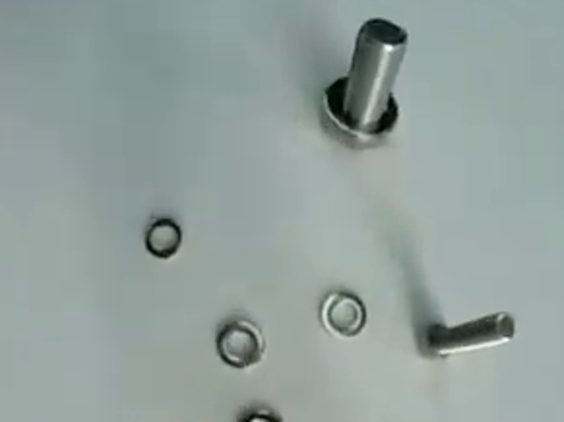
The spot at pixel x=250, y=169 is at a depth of 19.0 cm.
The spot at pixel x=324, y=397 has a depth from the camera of 15.1 cm.
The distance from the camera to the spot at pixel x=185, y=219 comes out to 18.0 cm.
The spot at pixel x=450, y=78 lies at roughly 21.6 cm from the camera.
